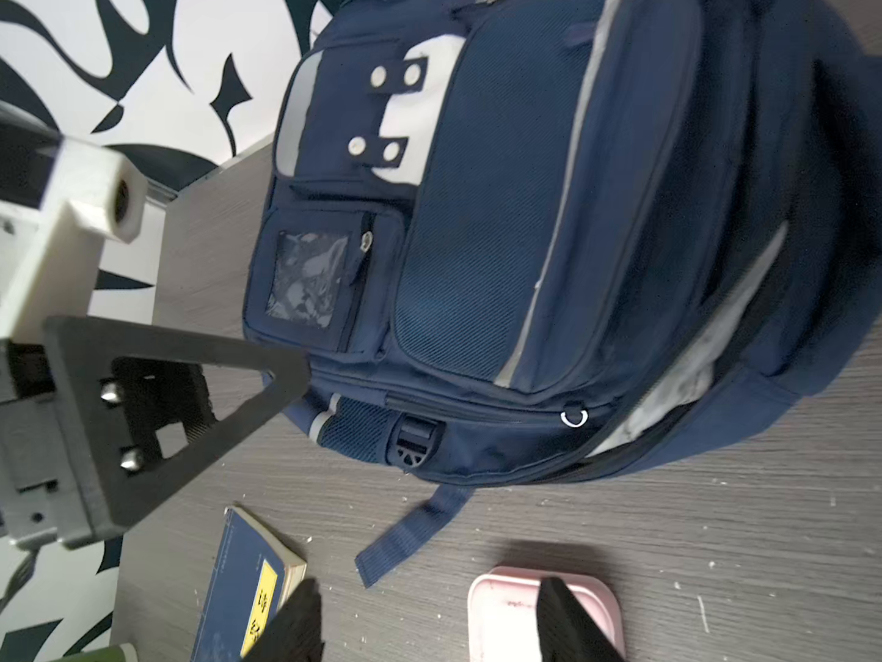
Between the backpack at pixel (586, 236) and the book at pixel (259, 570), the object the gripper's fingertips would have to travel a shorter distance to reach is the backpack.
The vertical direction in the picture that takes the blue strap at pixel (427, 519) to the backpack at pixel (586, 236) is up.
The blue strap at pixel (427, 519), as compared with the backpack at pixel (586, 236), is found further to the left in the image.
